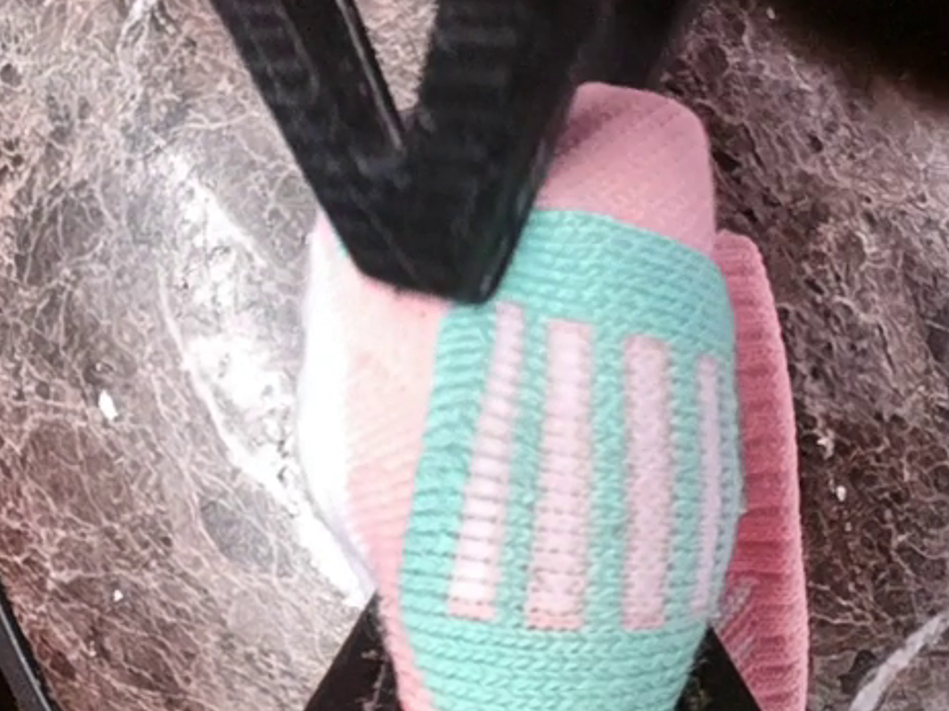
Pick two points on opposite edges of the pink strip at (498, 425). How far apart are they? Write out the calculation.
Actual size ≈ 2.7 cm
Endpoints: (468, 618), (518, 306)
Apparent size = √((518 - 468)² + (618 - 306)²) = 316 px
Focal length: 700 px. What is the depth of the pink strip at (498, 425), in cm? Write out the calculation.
Depth = focal length · actual size / apparent size = 700 · 2.7 / 316 = 6.0 cm
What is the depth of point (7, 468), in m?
0.107
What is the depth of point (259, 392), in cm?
10.8
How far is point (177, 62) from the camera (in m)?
0.112
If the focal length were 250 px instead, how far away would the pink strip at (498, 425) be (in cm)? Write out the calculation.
Depth = focal length · actual size / apparent size = 250 · 2.7 / 316 = 2.1 cm
